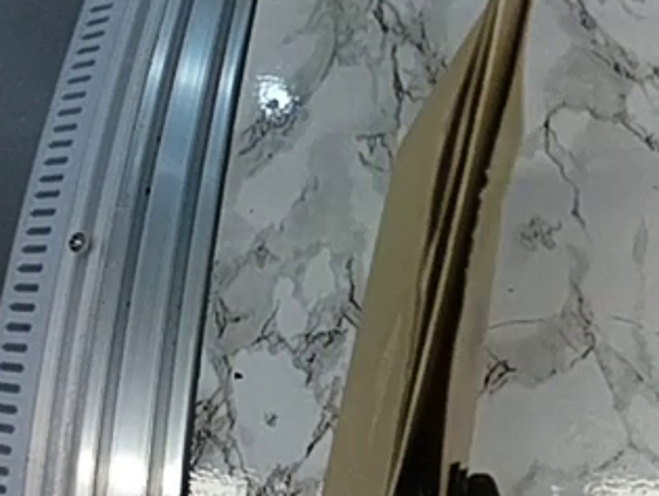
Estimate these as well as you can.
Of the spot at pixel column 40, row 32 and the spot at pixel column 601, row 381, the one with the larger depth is the spot at pixel column 40, row 32.
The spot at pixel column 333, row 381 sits 29.2 centimeters from the camera.
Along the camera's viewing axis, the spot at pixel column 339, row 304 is 30.3 centimeters out.
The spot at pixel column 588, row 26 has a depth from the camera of 31.5 centimeters.
